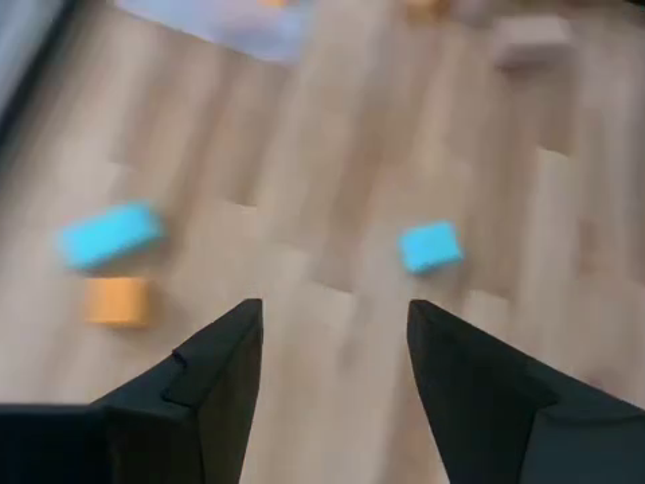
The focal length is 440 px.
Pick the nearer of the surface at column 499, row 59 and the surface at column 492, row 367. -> surface at column 492, row 367
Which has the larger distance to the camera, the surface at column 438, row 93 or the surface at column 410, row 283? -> surface at column 438, row 93
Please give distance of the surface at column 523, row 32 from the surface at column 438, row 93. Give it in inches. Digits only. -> 3.6
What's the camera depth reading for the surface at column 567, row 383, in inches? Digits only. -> 2.7
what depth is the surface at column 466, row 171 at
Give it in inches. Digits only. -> 14.8
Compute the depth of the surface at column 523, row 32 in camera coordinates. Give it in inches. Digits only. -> 15.5
